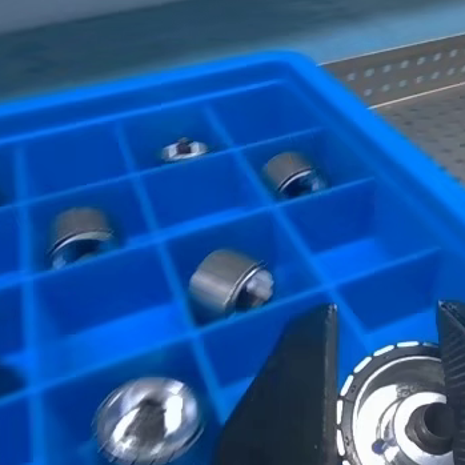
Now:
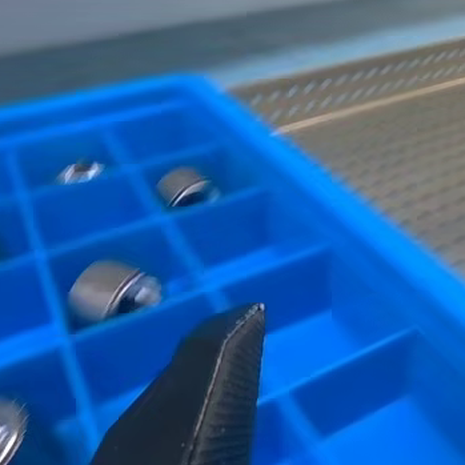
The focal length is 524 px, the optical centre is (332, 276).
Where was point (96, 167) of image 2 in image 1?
[198, 146]
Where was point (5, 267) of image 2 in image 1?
[129, 251]
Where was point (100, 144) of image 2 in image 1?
[202, 122]
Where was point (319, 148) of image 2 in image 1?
[412, 130]
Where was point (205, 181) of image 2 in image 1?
[312, 170]
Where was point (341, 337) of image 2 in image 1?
hidden
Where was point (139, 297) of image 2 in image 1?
[254, 289]
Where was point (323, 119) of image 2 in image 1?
[415, 97]
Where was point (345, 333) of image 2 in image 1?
hidden
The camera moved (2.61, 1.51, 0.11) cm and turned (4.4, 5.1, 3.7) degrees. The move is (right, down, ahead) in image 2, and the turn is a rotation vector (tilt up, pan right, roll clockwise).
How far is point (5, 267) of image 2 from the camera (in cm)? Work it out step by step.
Same point in image 1: (129, 251)
Lens distortion: too large to triangulate
Depth ≈ 19.7 cm
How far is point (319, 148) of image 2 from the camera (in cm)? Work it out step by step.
Same point in image 1: (412, 130)
Lens distortion: small
Without the rotation = (412, 130) rotated by (-4.4, -5.1, -3.7) degrees = (356, 170)
Shift in x = 356 - 319 = 37 px
Pixels from centre = 356 - 332 = 24 px
Depth = (focal length × move right - pixels from centre × move ahead) / shift = (524 × 2.61 - 24 × 0.11) / 37 = (1367.64 - 2.64) / 37 = 1365 / 37 = 36.9 cm
